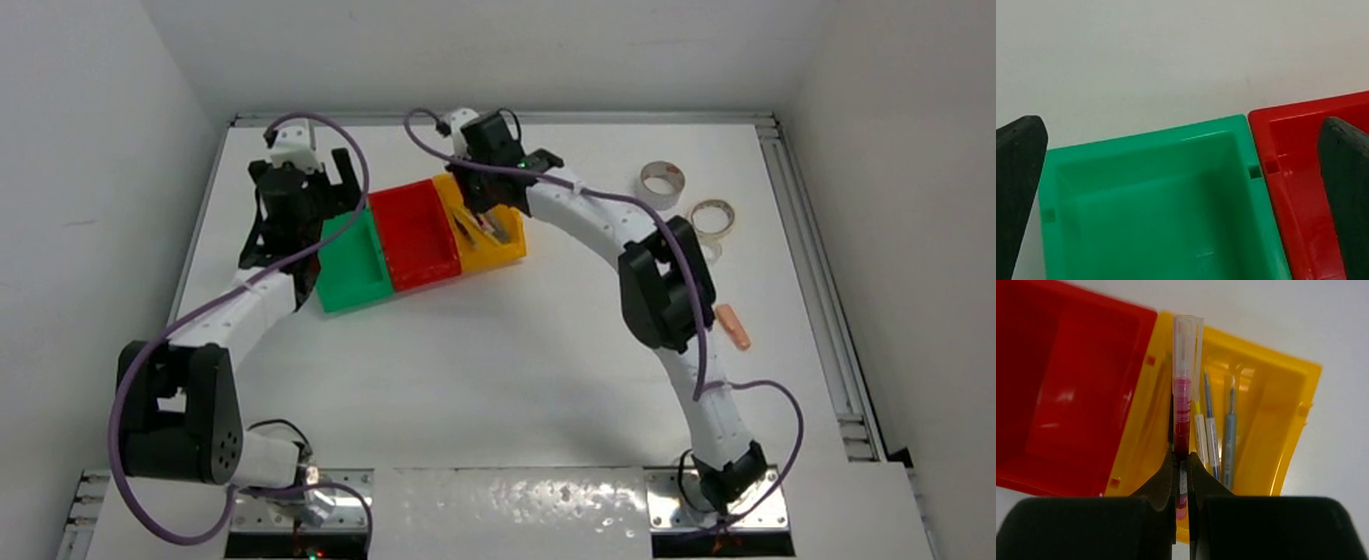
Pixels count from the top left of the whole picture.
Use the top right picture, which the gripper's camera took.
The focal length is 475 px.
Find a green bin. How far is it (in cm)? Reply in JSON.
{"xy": [1158, 262], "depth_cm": 30.3}
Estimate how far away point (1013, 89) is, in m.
0.351
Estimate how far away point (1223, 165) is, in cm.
30.5
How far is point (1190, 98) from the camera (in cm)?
35.9
